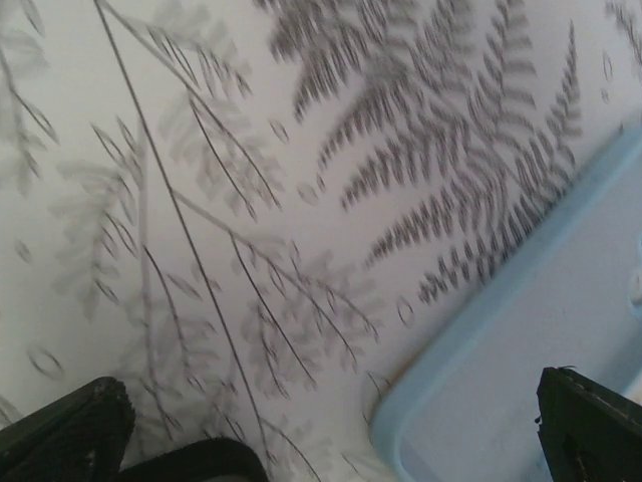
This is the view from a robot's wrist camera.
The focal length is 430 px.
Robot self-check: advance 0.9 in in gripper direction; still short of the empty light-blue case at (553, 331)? Yes
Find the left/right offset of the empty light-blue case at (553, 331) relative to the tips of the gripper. 3.0 in right
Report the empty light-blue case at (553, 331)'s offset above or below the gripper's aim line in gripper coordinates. 0.8 in down
